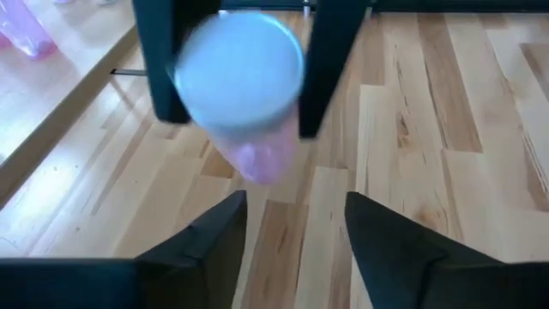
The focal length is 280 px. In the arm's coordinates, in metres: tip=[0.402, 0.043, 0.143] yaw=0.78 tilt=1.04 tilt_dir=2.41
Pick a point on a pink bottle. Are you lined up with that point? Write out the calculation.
Pink bottle: pixel (21, 29)
Spot straight below the gripper: (307, 297)
Offset right in the image ≈ -0.195 m
Offset up in the image ≈ 0.144 m
Image right, in the arm's axes = (cos(yaw), sin(yaw)) = (cos(0.78), sin(0.78)) = (0.711, 0.703)
Image up, in the arm's axes = (-sin(yaw), cos(yaw)) = (-0.703, 0.711)
Move = offset right × image right + offset up × image up = -0.195 × (0.711, 0.703) + 0.144 × (-0.703, 0.711) = (-0.240, -0.035) m
Target = tip + move = (0.402, 0.043) + (-0.240, -0.035) = (0.162, 0.008) m
Length of the move = √((-0.240)² + (-0.035)²) = 0.243 m
Lined up (within 0.02 m)? 0.243 ≥ 0.02, so no
